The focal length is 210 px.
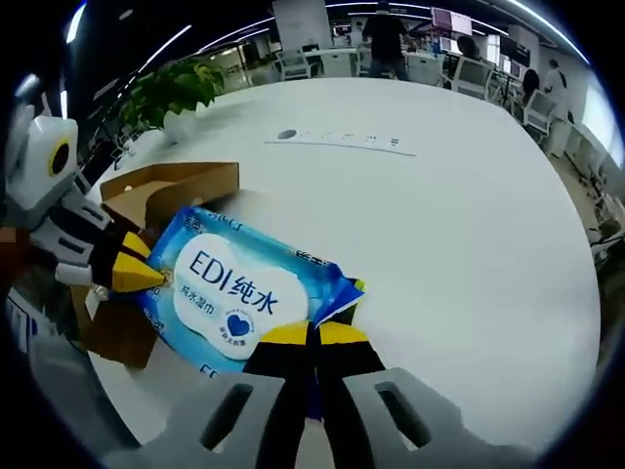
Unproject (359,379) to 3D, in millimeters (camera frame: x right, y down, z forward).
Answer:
(16, 51, 56)

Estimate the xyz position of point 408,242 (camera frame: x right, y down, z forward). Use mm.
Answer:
(100, 12, 200)

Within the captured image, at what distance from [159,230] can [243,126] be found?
42.1 centimetres

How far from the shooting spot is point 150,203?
0.15 metres

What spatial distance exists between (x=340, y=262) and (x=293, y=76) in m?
3.39

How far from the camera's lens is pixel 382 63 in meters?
1.77

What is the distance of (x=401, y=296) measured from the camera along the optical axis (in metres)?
0.17

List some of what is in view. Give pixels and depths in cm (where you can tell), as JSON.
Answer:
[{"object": "box", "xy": [171, 191], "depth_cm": 16.8}, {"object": "person standing", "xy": [387, 38]}]

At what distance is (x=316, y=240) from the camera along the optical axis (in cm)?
22.2

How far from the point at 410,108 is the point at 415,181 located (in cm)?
30.7

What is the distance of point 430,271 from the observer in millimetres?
176

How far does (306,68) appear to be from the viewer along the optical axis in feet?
7.77

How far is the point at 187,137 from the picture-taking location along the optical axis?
0.56m

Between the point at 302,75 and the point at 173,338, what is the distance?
340.0 cm

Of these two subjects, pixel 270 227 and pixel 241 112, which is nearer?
pixel 270 227

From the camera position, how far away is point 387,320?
0.517ft

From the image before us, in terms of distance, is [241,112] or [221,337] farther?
[241,112]

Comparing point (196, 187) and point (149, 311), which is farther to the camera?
point (196, 187)
